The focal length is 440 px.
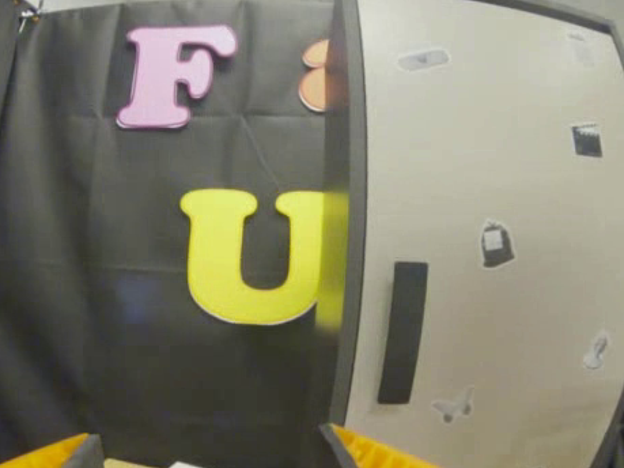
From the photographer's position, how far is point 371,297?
1.377 ft

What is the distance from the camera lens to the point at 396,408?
1.348 ft

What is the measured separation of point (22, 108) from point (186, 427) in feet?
3.372

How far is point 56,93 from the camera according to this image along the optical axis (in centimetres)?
95.3

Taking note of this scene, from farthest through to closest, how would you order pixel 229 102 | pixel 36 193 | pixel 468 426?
pixel 229 102
pixel 36 193
pixel 468 426

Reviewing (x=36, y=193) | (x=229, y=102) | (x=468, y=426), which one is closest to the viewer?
(x=468, y=426)

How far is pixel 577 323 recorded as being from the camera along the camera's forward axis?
42.8 centimetres

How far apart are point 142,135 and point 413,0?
2.579 ft

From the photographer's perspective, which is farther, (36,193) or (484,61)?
(36,193)

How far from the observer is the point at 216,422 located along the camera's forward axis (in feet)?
3.011

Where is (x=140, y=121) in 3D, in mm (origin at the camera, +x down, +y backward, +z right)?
(-325, -998, -420)

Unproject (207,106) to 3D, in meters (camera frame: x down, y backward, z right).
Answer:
(-0.369, -1.037, -0.255)

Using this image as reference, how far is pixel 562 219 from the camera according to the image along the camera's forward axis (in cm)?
43.2

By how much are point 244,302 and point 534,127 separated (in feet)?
2.364

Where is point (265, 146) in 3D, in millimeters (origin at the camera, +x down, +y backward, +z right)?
(-239, -1021, -106)

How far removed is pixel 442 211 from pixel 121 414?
0.899 meters

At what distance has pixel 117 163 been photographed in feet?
3.185

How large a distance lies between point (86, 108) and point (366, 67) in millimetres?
847

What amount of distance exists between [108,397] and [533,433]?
90.0 centimetres

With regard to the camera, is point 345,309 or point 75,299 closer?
point 345,309

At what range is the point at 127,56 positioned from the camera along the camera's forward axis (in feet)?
3.334

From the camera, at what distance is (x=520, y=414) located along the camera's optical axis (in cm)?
41.9

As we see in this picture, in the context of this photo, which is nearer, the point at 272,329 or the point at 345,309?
the point at 345,309
